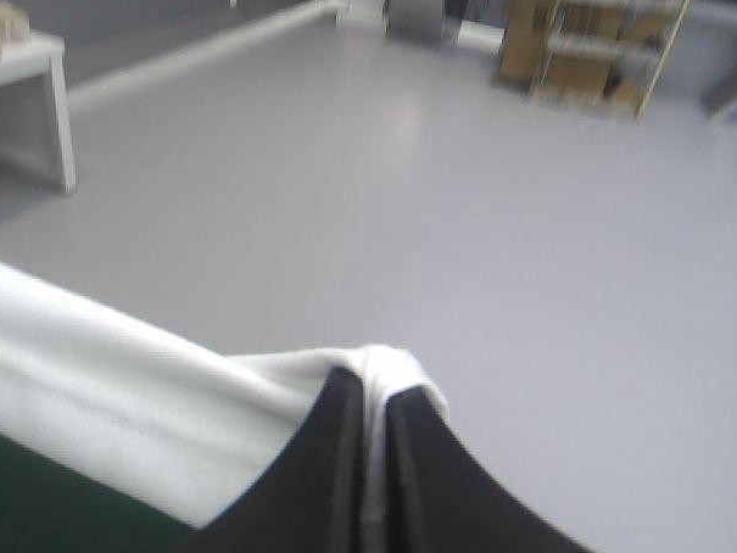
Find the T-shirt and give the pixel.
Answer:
(121, 367)

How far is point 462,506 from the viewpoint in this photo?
2.90 inches

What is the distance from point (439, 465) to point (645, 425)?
80.1cm

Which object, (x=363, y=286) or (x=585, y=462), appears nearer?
(x=585, y=462)

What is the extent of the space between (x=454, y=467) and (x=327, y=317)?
2.559 ft

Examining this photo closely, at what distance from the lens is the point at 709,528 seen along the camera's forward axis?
2.198 feet

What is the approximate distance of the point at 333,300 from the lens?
0.89 meters

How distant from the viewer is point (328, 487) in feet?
0.26

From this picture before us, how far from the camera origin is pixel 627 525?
2.134 feet

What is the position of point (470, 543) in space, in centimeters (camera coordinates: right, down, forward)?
(1.1, 2.8, 6.5)

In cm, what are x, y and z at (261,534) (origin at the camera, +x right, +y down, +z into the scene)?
(-1.2, 2.8, 6.7)

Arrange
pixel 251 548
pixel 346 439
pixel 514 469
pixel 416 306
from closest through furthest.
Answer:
pixel 251 548 < pixel 346 439 < pixel 514 469 < pixel 416 306

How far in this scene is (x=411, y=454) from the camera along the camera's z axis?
87mm

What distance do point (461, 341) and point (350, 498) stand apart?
0.80 meters

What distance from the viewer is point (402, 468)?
8.4 centimetres

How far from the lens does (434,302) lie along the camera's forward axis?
92.9cm

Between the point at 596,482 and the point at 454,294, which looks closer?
the point at 596,482

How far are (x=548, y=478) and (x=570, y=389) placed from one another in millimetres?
167
